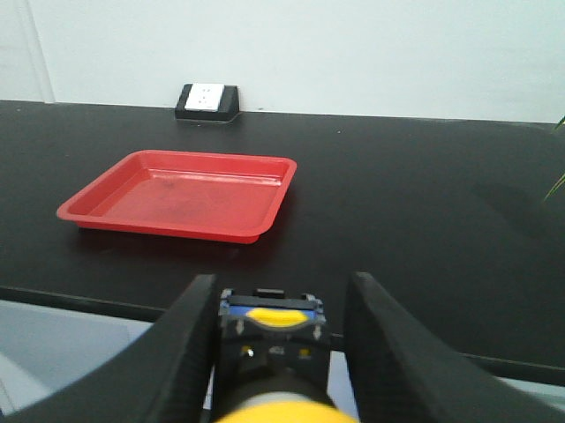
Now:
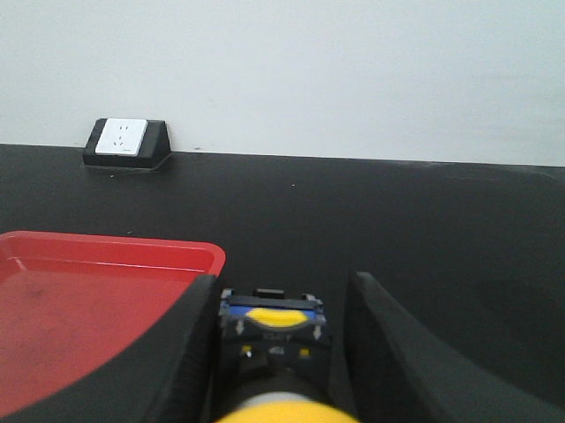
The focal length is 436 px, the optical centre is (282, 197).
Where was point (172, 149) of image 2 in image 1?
[241, 109]
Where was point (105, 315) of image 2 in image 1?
[219, 196]
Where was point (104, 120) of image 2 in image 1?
[190, 85]
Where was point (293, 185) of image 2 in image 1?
[339, 132]
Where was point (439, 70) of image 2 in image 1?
[455, 44]
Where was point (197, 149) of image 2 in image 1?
[260, 109]
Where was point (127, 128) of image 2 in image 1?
[209, 90]
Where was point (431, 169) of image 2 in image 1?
[447, 123]
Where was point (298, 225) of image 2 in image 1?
[345, 154]
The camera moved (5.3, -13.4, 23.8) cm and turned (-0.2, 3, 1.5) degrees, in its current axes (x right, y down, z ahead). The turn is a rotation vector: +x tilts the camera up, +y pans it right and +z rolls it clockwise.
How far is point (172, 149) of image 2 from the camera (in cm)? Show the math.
Match in image 1: (241, 109)
Lens distortion: small
Corrected for the turn = (241, 109) rotated by (0.2, -3, -1.5) degrees = (215, 108)
Parallax in x = 215 - 172 = 43 px
Pixels from centre = 215 - 282 = -67 px
Depth = (focal length * move right - pixels from centre * move ahead) / parallax = (436 * 5.3 - (-67) * 23.8) / 43 = (2310.8 - (-1594.6)) / 43 = 3905.4 / 43 = 90.8 cm
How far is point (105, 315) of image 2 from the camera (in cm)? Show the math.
Match in image 1: (219, 196)
Lens distortion: small
Corrected for the turn = (219, 196) rotated by (0.2, -3, -1.5) degrees = (195, 196)
Parallax in y = 196 - 315 = -119 px
Pixels from centre = 196 - 197 = -1 px
Depth = (focal length * move down - pixels from centre * move ahead) / parallax = (436 * (-13.4) - (-1) * 23.8) / (-119) = (-5842.4 - (-23.8)) / (-119) = -5818.6 / (-119) = 48.9 cm
